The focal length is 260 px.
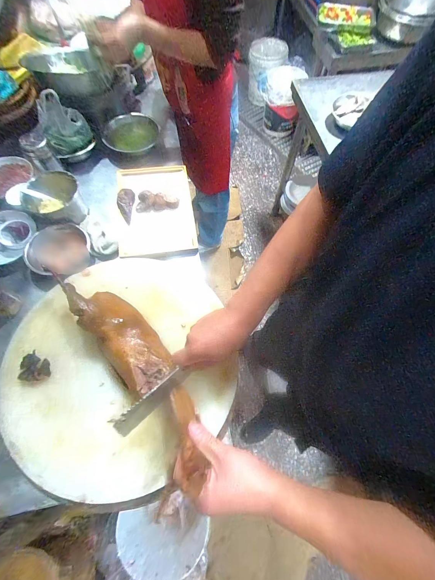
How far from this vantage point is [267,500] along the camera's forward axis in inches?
12.29

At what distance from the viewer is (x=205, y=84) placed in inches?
39.47

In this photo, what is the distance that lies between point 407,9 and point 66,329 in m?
2.282

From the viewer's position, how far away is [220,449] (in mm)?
348

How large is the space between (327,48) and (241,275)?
1275 millimetres

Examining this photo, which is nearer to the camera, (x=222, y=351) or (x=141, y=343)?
(x=222, y=351)

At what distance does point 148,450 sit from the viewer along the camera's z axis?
452 millimetres

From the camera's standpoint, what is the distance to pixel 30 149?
29.10 inches

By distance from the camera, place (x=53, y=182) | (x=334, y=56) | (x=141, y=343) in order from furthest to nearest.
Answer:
(x=334, y=56) → (x=53, y=182) → (x=141, y=343)

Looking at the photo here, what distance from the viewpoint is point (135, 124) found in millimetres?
985

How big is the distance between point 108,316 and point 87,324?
40 mm

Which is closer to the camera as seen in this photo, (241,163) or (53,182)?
(53,182)

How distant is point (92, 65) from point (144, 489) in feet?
3.901

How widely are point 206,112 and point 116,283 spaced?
3.257 ft

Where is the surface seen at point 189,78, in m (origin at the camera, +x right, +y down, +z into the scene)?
(-0.102, -0.780, 0.958)

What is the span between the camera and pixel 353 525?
27.3 centimetres

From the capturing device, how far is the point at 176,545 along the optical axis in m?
0.831

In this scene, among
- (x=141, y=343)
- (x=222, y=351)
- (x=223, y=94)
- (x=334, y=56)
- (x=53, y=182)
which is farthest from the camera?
(x=334, y=56)

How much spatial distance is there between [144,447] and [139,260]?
38.9cm

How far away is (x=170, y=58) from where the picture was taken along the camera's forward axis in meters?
0.851

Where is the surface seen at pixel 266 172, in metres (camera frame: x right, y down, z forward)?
(0.358, -0.854, 1.868)

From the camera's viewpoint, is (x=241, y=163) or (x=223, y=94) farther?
(x=241, y=163)

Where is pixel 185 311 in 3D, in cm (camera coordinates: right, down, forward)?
(-7.1, 4.8, 56.5)
